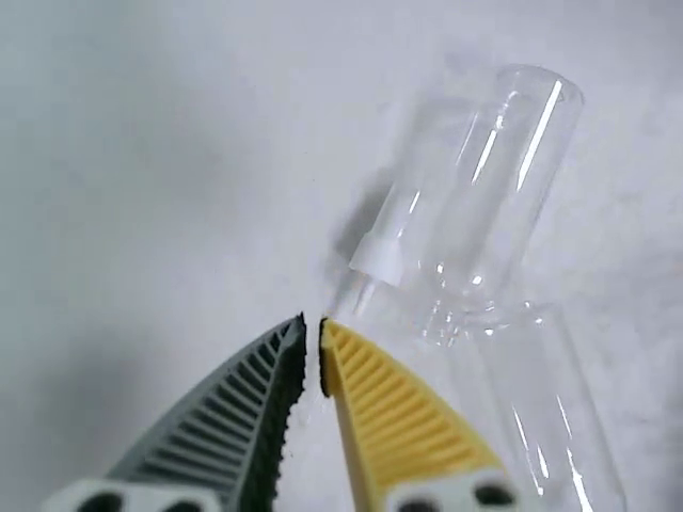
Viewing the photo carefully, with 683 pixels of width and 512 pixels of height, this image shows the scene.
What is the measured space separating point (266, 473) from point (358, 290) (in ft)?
0.45

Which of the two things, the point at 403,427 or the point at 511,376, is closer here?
the point at 403,427

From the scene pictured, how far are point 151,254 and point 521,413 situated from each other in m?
0.18

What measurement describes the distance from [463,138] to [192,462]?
7.39 inches

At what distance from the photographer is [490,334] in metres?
0.21

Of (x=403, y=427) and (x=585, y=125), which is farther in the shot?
(x=585, y=125)

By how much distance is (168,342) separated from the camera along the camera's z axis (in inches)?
8.67

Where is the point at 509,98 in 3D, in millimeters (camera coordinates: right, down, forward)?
(77, -73, 224)

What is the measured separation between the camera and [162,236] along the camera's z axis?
8.87 inches

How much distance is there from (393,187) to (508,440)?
0.402 feet

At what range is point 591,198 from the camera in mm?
217

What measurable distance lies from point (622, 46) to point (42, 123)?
27.4cm

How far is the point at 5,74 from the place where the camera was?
0.774 feet

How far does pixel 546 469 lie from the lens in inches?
8.19

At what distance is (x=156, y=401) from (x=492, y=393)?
0.15 meters

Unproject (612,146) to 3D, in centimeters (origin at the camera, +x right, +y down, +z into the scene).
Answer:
(12.2, -5.0, 21.9)

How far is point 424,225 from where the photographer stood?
220mm

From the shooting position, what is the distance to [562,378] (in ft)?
0.69

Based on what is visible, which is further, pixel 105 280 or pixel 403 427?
pixel 105 280

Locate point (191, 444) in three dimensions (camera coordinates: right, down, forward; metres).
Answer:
(-0.026, 0.032, 0.082)

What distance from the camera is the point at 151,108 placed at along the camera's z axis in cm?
23.1
